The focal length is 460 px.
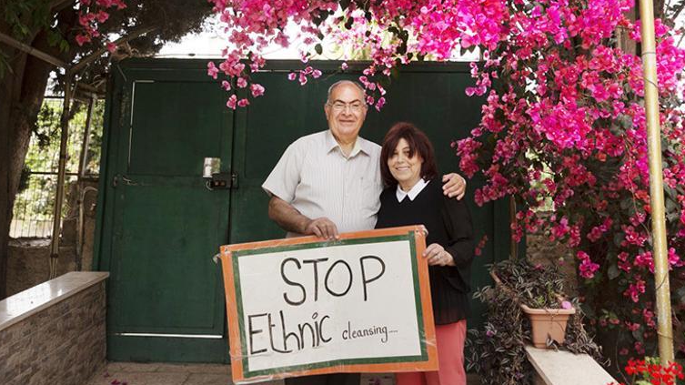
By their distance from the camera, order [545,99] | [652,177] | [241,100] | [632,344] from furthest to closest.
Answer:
[241,100] > [632,344] > [545,99] > [652,177]

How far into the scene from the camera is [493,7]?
2112 millimetres

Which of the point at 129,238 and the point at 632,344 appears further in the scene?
the point at 129,238

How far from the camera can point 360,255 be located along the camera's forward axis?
6.16ft

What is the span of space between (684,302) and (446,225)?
4.42 ft

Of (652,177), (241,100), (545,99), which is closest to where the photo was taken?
(652,177)

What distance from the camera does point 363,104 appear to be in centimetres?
211

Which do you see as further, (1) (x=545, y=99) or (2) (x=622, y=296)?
(2) (x=622, y=296)

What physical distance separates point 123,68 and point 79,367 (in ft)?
7.26

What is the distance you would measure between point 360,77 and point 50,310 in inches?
101

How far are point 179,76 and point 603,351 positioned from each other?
353 centimetres

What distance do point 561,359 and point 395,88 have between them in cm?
219

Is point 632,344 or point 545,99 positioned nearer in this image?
point 545,99

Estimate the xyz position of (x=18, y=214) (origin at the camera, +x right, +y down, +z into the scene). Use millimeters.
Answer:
(-2839, 192, 4021)

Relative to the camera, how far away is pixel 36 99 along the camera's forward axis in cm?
382

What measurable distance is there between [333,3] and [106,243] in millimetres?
2488

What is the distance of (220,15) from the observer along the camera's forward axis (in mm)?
2986

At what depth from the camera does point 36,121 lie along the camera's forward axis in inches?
155

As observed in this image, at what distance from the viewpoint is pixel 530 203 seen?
8.60ft

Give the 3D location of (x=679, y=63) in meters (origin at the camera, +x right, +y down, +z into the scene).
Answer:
(1.56, -0.60, 2.13)

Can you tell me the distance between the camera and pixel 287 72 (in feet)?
11.7

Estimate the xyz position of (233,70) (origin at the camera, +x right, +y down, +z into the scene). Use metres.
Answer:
(-0.76, -0.85, 3.19)

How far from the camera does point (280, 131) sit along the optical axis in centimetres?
358
